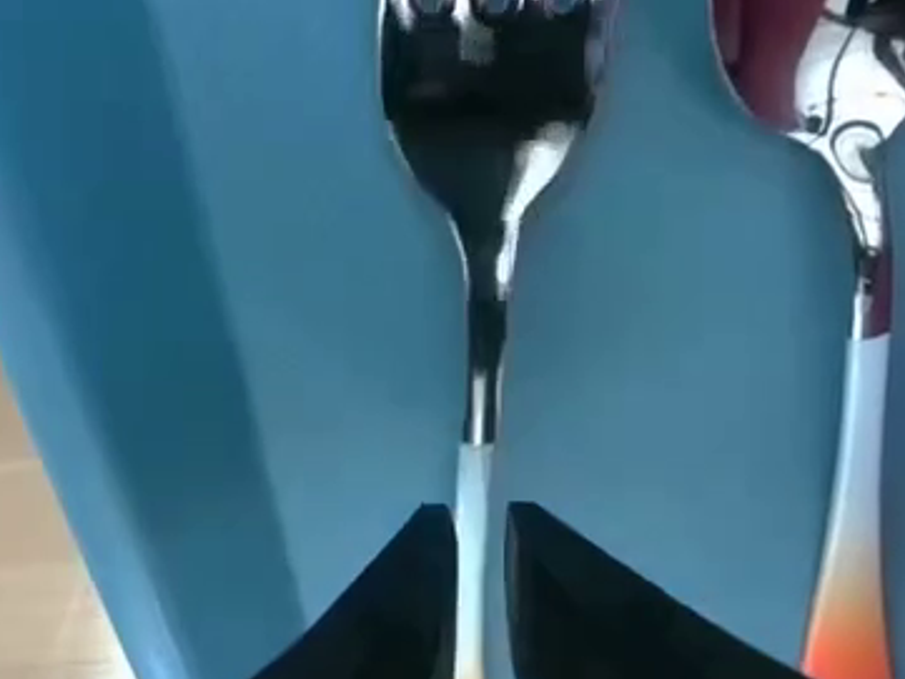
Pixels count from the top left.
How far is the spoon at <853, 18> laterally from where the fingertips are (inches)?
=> right by 1.5
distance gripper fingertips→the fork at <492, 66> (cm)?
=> 5.9
